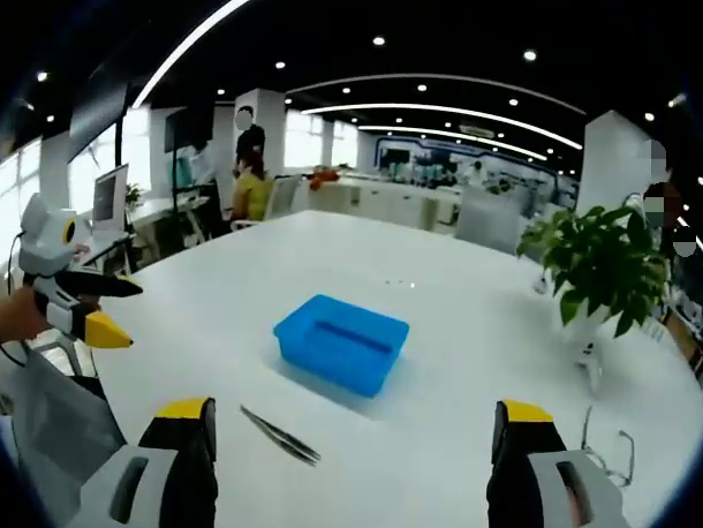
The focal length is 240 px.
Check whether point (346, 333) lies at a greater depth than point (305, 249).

Nope.

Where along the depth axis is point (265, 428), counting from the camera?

About 22.3 cm.

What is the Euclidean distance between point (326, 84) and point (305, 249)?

About 406.7 cm.

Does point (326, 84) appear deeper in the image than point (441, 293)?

Yep.

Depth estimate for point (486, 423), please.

About 23.2 cm.

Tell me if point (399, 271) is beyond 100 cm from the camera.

Nope.

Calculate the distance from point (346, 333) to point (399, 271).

About 30.0 cm.

